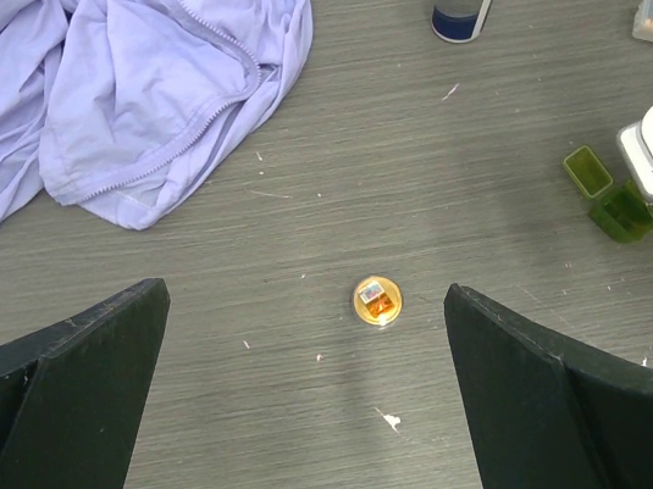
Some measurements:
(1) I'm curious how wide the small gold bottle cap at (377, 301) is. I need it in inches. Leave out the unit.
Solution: 1.4
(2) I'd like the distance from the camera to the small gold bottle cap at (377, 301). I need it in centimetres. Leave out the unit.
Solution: 35.9
